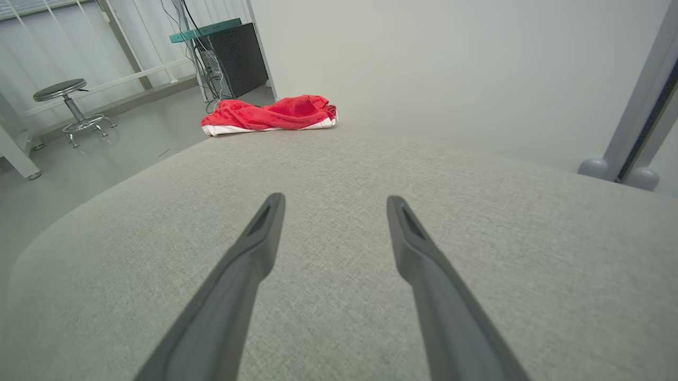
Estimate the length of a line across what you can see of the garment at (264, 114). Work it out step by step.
Physical size ≈ 27.0 cm
Endpoints: (203, 119), (336, 109)
Size in pixels = √((336 - 203)² + (119 - 109)²) = 133 px
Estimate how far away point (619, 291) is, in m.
0.15
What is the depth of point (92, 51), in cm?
222.4
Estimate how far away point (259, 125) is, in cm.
46.6
